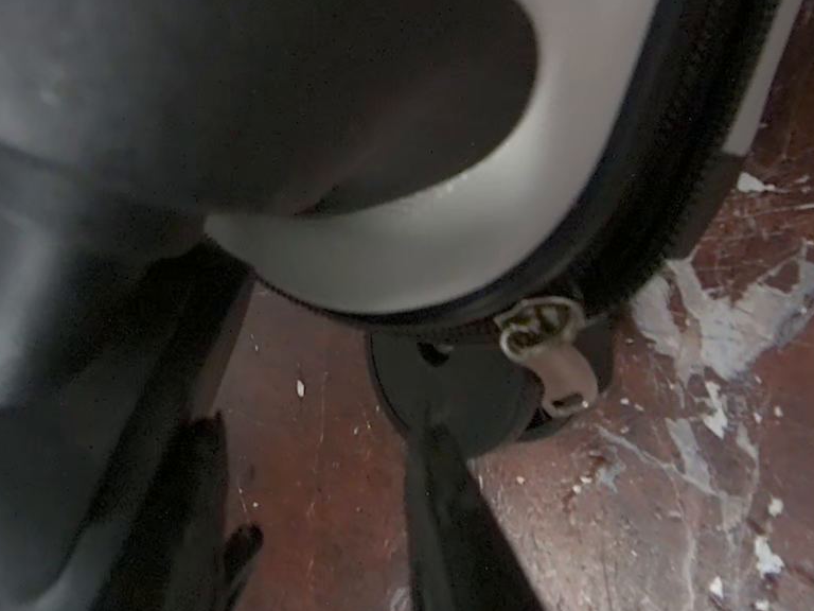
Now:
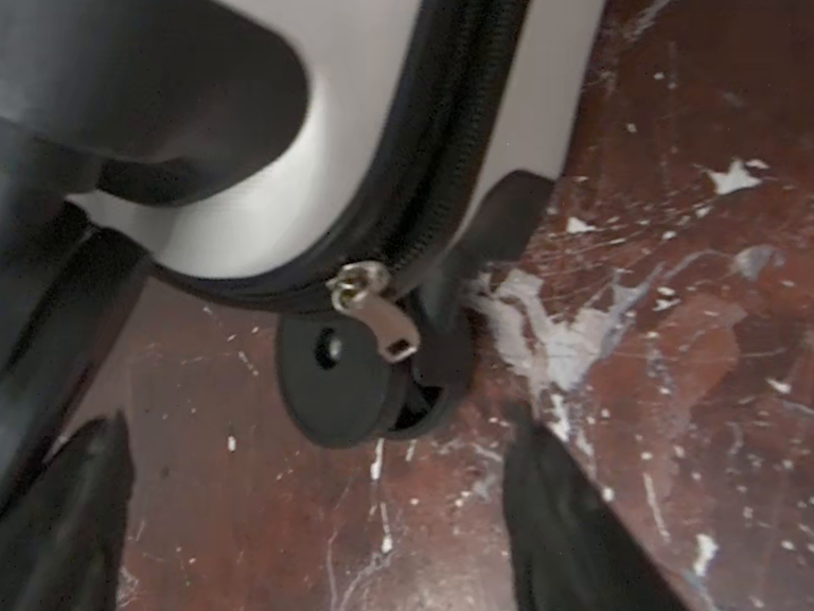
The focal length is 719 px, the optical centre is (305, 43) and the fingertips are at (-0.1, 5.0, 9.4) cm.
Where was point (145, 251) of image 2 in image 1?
[252, 269]
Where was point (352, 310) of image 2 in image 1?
[523, 357]
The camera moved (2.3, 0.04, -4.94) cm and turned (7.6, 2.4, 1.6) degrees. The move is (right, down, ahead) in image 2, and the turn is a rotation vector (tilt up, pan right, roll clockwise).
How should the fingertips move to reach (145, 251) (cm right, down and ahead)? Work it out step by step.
In image 1: (252, 269)
Lens distortion: small
Corrected for the turn = (252, 269) rotated by (-7.6, -2.4, -1.6) degrees = (226, 382)
Shift in y = 382 - 251 = 131 px
Pixels from centre = 382 - 43 = 339 px
Depth = (focal length * move down - pixels from centre * move ahead) / shift = (719 * 0.04 - 339 * (-4.94)) / 131 = (28.76 - (-1674.66)) / 131 = 1703.42 / 131 = 13.0 cm
Right of the camera: about -2.9 cm
Down from the camera: about 3.5 cm
From the fingertips = (right, down, depth) - fingertips = (-2.9, 3.5, 13.0) - (-0.1, 5.0, 9.4) = (-2.8, -1.5, 3.6) cm
Between the fingers? no
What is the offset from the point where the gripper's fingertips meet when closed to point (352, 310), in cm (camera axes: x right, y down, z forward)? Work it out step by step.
In image 1: (523, 357)
Lens distortion: small
Corrected for the turn = (523, 357) rotated by (-7.6, -2.4, -1.6) degrees = (515, 467)
Shift in x = 515 - 352 = 163 px
Pixels from centre = 515 - 305 = 210 px
Depth = (focal length * move right - pixels from centre * move ahead) / shift = (719 * 2.3 - 210 * (-4.94)) / 163 = (1653.7 - (-1037.4)) / 163 = 2691.1 / 163 = 16.5 cm
Right of the camera: about 1.1 cm
Down from the camera: about 5.7 cm
From the fingertips = (right, down, depth) - fingertips = (1.1, 5.7, 16.5) - (-0.1, 5.0, 9.4) = (1.2, 0.7, 7.1) cm
Between the fingers? no
